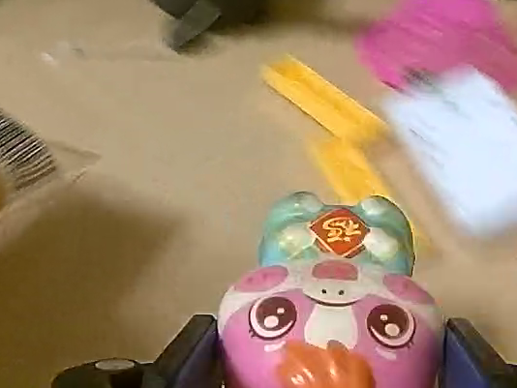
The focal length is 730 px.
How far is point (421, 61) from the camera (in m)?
0.337
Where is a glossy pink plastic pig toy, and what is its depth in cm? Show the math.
Position in the image: (331, 348)
Edges: (225, 365), (436, 374)
Size in the image = sqrt((436 - 225)^2 + (374 - 365)^2) = 211 px
Real size ≈ 3.8 cm
Distance from the camera = focal length * real size / size in the image = 730 * 3.8 / 211 = 13.1 cm
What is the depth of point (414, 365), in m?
0.125
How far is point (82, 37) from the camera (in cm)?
36.1
